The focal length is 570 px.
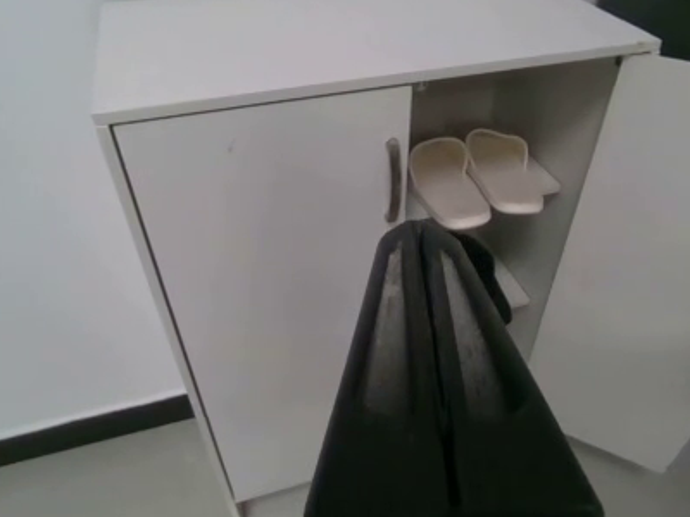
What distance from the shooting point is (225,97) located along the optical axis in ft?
1.535

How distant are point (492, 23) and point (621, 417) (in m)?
0.690

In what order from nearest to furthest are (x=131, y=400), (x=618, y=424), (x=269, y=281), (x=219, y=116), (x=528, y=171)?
(x=219, y=116) < (x=269, y=281) < (x=528, y=171) < (x=618, y=424) < (x=131, y=400)

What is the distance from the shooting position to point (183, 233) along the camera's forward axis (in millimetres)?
544

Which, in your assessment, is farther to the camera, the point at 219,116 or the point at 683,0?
the point at 683,0

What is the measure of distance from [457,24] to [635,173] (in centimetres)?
27.9

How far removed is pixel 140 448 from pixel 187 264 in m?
0.744

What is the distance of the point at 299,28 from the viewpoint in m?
0.577

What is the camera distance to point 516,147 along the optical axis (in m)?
0.783

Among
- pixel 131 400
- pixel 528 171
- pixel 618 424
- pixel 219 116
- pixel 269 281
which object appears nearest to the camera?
pixel 219 116

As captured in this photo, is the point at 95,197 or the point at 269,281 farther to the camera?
the point at 95,197

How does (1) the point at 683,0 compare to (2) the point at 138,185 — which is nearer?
(2) the point at 138,185

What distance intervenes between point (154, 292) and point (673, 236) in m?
0.616

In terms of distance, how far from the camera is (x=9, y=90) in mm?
721

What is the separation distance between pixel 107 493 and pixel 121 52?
2.897 ft

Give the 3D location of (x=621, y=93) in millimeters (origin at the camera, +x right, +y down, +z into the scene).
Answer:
(303, -180, 604)

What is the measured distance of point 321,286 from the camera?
0.650m

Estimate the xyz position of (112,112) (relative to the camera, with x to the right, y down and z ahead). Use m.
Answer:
(-0.180, -0.113, 0.449)

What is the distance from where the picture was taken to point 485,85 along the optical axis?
898mm

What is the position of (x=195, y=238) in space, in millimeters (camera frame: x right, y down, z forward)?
(-143, -19, 551)

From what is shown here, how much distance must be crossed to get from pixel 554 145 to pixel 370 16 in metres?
0.325

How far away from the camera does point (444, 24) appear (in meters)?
0.581

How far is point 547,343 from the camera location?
0.892 metres
